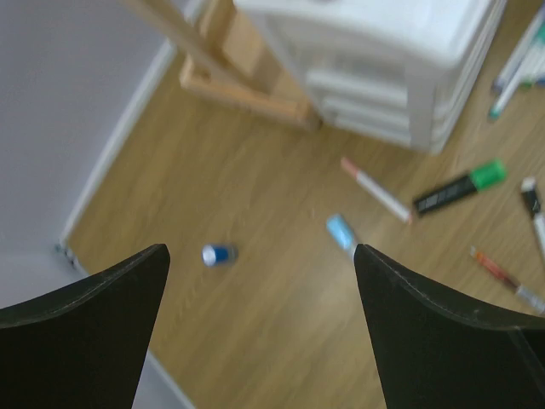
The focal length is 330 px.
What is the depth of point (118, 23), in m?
0.556
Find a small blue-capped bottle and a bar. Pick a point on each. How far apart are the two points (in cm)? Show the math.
Small blue-capped bottle: at (218, 254), depth ~ 48.4 cm
Bar: at (341, 233), depth ~ 44.8 cm
Offset across the image ~ 17.5 cm
Depth offset = 48.4 - 44.8 = 3.6 cm
Straight-line distance = sqrt(offset across the image**2 + depth offset**2) = sqrt(17.5**2 + 3.6**2) = 17.9 cm
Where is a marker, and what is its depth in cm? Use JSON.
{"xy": [459, 188], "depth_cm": 39.7}
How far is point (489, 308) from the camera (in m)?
0.077
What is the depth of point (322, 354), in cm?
45.8
